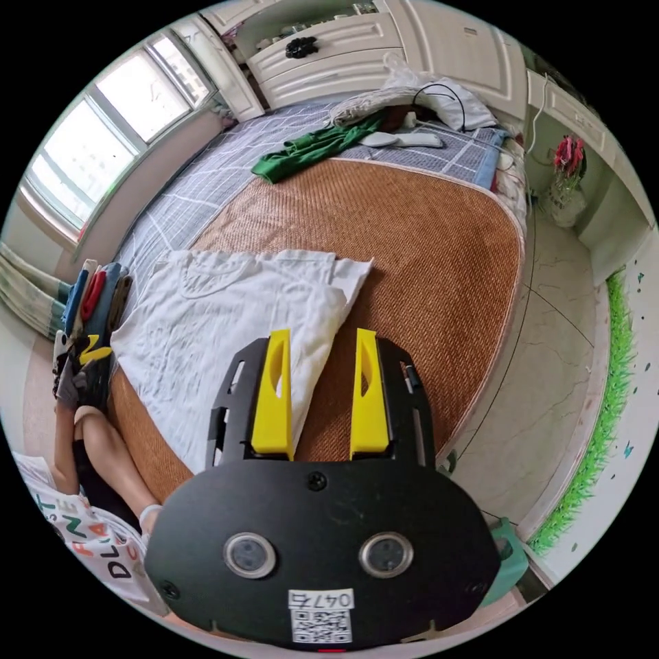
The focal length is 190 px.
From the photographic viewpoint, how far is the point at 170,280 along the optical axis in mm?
473

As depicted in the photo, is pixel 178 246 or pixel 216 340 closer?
pixel 216 340

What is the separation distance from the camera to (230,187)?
589mm

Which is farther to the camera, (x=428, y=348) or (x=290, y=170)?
(x=290, y=170)

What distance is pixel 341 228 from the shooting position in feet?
1.144

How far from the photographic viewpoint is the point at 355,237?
33.2 centimetres

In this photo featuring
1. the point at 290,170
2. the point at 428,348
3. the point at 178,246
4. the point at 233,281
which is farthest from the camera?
the point at 178,246

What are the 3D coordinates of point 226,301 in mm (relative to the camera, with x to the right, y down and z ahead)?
(-213, -67, 353)

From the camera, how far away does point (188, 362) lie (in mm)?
331

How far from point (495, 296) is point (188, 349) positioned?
0.582 meters

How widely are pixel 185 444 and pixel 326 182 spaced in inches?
26.75

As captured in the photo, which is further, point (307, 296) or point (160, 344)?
point (160, 344)

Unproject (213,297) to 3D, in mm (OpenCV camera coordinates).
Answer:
(-258, -80, 369)

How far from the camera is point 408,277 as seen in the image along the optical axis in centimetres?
28.1

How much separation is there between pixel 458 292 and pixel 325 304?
0.206 m

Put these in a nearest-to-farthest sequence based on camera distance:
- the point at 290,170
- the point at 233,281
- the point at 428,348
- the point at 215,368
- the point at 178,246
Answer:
the point at 428,348 → the point at 215,368 → the point at 233,281 → the point at 290,170 → the point at 178,246

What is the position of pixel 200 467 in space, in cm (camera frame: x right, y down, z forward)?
(-23.3, 23.5, 24.4)

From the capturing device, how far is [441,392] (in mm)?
220

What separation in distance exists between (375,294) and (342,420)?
0.620ft

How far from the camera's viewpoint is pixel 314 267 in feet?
1.075

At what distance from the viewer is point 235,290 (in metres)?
0.355

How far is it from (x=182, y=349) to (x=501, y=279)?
2.096ft

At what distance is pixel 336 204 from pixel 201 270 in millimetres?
375
